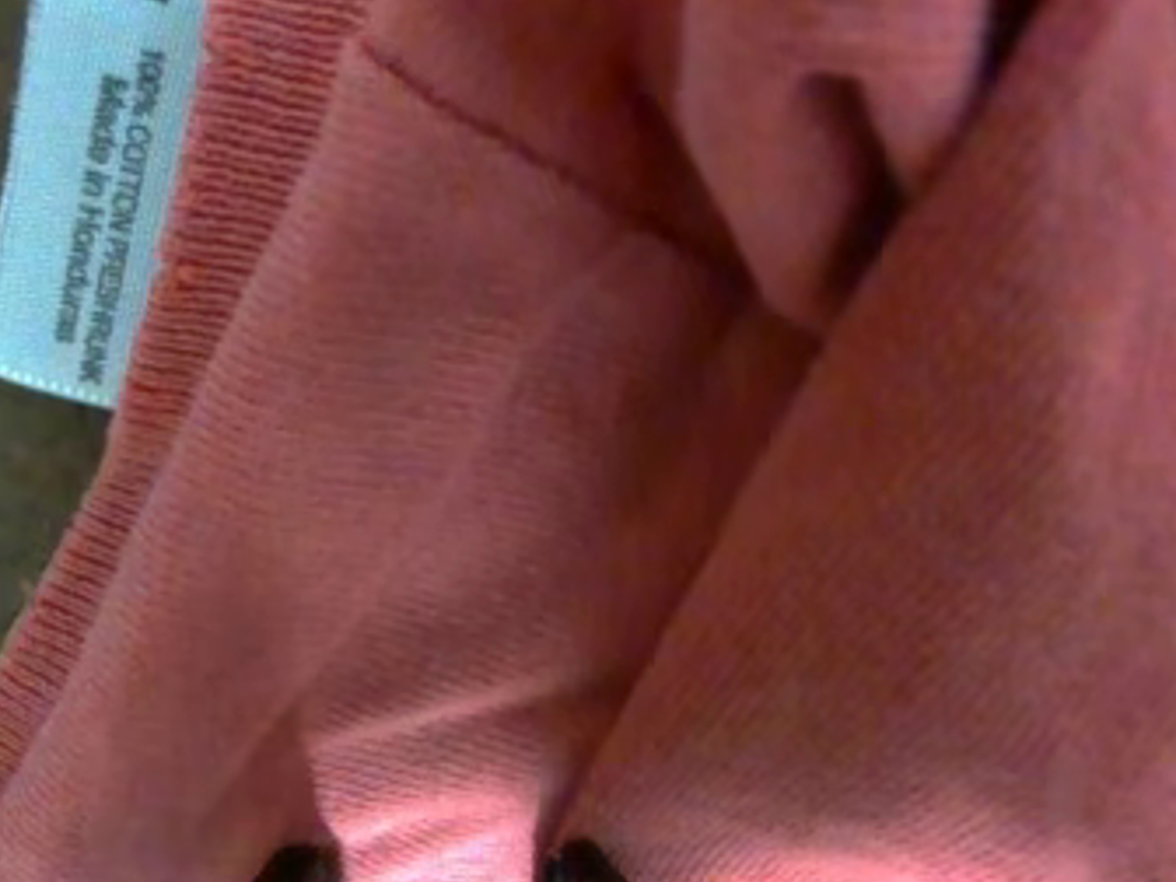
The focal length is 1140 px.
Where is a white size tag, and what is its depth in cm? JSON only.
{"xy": [85, 176], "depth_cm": 7.2}
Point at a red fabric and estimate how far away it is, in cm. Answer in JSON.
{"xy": [435, 743], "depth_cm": 9.0}
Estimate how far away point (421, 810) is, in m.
0.092
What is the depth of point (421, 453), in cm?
8.0
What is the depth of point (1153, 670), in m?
0.087
